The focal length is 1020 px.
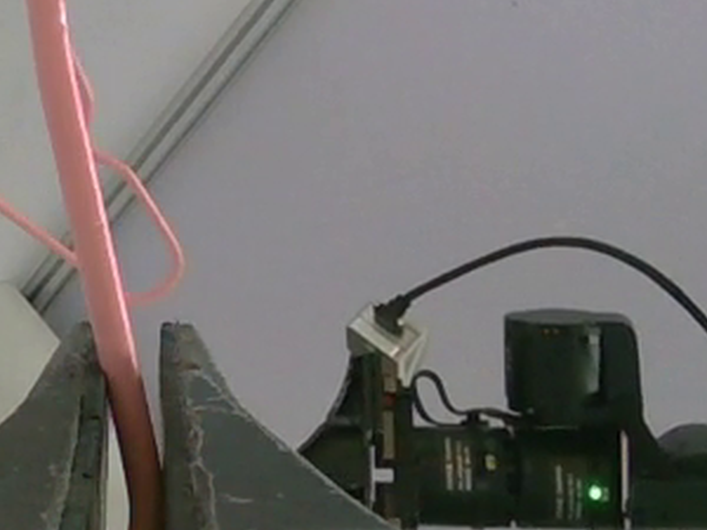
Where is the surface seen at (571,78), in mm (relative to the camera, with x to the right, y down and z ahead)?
(189, -169, 963)

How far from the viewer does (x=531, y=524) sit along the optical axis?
58.6cm

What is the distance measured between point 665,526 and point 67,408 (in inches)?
19.84

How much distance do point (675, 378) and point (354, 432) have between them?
45.5 centimetres

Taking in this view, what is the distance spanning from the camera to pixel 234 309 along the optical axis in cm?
106.1

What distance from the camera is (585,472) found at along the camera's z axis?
0.579 meters

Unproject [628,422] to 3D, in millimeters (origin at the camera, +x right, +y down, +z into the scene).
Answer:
(140, 83, 581)

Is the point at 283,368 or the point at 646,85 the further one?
the point at 283,368

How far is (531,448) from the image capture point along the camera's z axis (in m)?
0.586

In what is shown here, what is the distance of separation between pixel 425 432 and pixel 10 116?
0.494 m

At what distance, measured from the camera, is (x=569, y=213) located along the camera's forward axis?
0.963 meters

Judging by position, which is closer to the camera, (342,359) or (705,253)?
(705,253)

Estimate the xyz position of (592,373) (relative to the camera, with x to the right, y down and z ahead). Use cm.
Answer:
(12.3, 5.7, 58.0)

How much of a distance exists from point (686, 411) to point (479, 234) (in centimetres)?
22.8

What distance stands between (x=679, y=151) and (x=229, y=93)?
0.433 meters

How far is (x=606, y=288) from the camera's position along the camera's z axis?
950 mm

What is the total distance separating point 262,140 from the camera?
1054 millimetres

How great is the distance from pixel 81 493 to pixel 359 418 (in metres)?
0.488

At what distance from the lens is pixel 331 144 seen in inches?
40.60

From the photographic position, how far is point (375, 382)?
1.894 ft
